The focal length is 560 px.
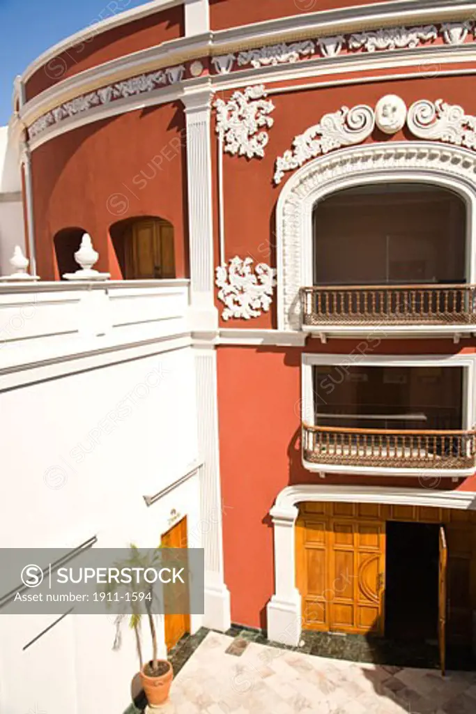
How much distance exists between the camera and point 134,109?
9.66m

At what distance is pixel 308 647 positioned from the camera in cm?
950

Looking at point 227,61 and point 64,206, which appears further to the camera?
point 64,206

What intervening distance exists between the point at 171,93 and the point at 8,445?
250 inches

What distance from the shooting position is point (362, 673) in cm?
887

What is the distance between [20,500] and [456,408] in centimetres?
657

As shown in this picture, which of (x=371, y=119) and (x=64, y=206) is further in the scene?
(x=64, y=206)

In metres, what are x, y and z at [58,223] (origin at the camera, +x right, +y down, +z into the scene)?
(-3.60, -2.69, 11.31)

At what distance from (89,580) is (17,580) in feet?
4.55

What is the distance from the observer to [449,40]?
7.90m

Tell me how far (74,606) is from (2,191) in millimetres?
11906

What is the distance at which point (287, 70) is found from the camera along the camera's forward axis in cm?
854

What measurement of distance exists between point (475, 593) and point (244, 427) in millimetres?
4745

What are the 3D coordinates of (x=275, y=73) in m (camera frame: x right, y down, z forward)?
(0.58, -4.33, 8.59)

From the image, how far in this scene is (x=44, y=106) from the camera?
11297 millimetres

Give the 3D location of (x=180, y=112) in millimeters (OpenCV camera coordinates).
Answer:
(-950, -4012, 9234)

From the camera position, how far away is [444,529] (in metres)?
9.47

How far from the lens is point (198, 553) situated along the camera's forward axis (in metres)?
9.97

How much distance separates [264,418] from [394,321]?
271cm

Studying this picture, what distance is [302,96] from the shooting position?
337 inches
